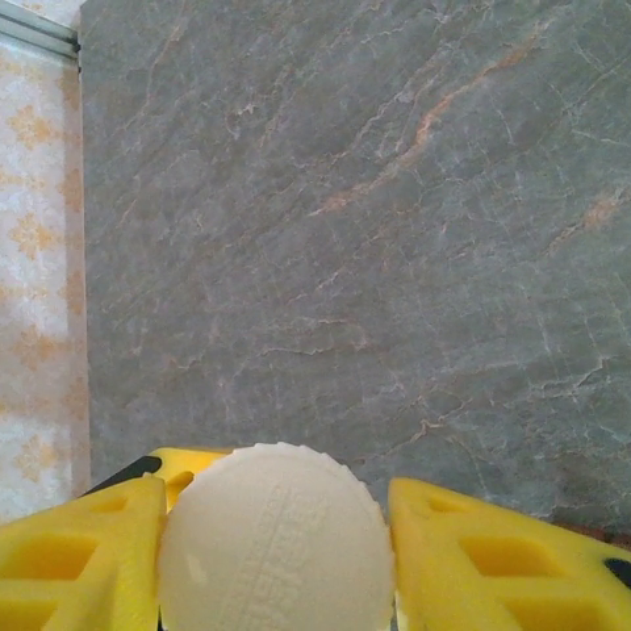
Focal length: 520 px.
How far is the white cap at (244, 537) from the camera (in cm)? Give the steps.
True size ≈ 3.7 cm
Endpoints: (163, 537), (388, 537)
Size in the image = 388 - 163 = 225 px
Depth = focal length × true size / size in the image = 520 × 3.7 / 225 = 8.6 cm
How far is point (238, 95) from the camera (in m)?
0.43
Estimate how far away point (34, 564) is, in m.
0.07
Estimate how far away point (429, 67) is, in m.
0.31
